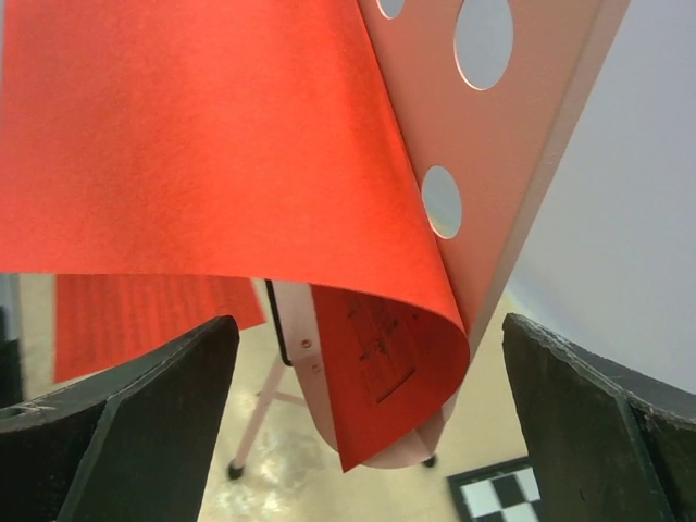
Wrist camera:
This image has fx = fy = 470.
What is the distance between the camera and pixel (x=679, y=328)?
21.8 in

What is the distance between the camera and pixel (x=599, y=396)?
3.3 in

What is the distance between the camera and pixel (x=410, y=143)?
5.3 in

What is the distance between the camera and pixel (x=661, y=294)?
22.1 in

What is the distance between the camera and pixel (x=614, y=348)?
25.6 in

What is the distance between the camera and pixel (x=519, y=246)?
4.2 in

